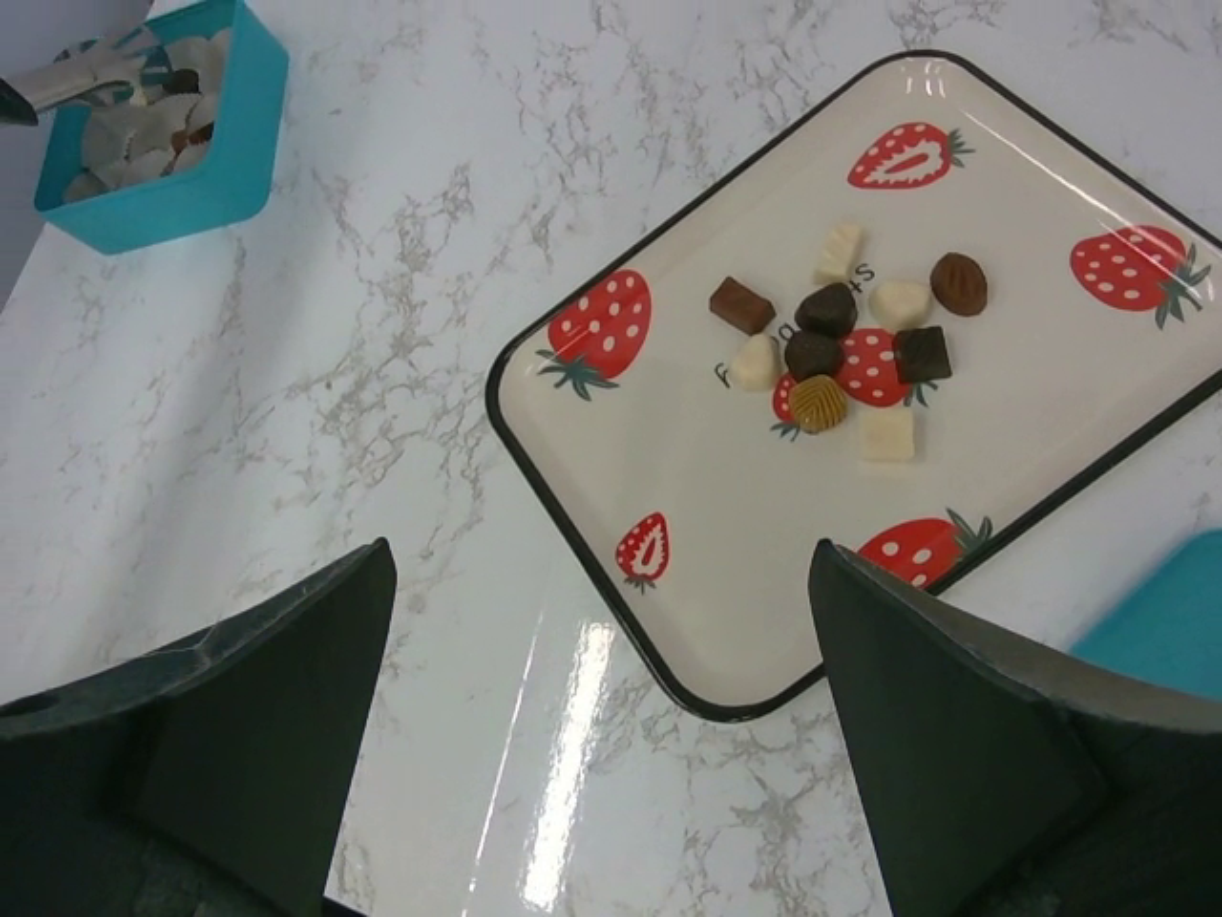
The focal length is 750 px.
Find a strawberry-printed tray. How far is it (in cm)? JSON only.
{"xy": [684, 486], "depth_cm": 42.2}
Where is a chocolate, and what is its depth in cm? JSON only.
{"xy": [739, 306], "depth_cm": 43.2}
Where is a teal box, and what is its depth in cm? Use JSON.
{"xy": [226, 190], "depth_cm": 57.3}
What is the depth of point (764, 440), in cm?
41.6
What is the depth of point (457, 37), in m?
0.59
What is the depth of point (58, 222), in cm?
59.8
